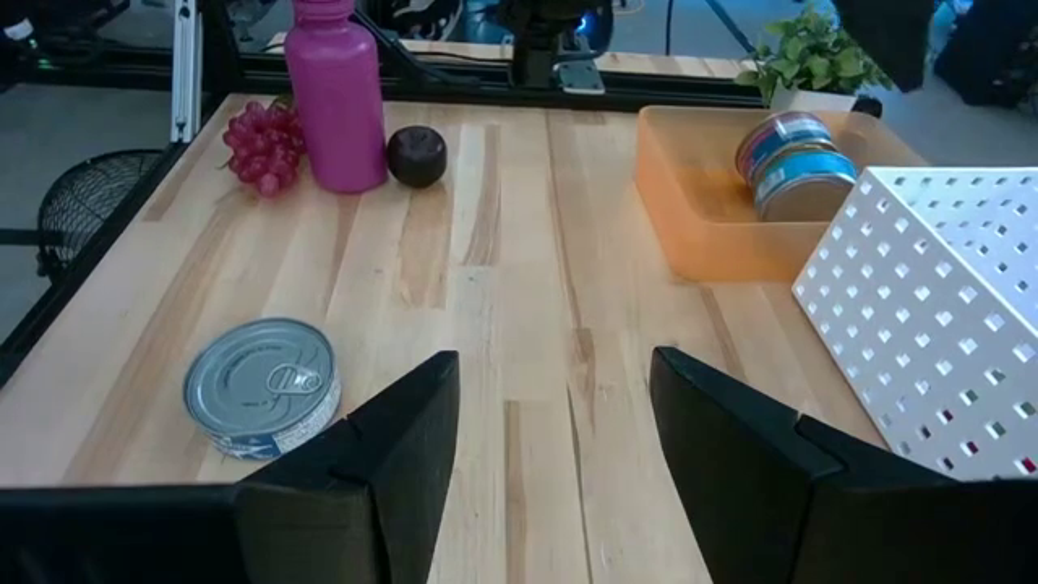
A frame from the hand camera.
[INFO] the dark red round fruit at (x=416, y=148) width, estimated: 5.5 centimeters
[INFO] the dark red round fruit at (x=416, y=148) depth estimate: 48.0 centimeters
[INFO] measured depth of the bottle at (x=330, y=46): 40.7 centimeters
